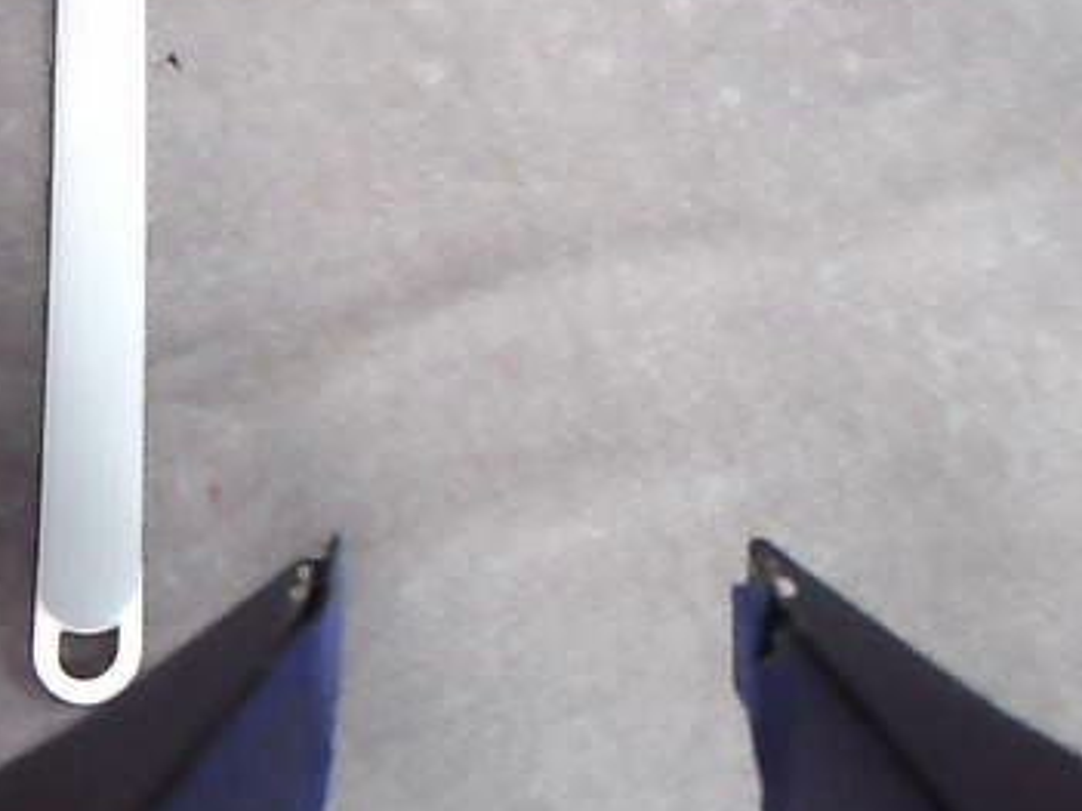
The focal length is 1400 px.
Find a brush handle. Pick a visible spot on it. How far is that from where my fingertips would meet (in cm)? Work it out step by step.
Where the fingertips would meet: pixel (540, 590), depth: about 13.3 cm
Brush handle: pixel (97, 306), depth: about 28.4 cm
Ahead = object depth - fingertip depth = 28.4 - 13.3 = 15.1 cm
Right of the fingertips: about -9.0 cm
Down from the fingertips: about -2.7 cm
Total distance = sqrt(ahead^2 + right^2 + down^2) = sqrt(15.1^2 + (-9.0)^2 + (-2.7)^2) = 17.8 cm
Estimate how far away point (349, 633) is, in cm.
28.5
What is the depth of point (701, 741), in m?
0.30
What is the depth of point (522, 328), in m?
0.34
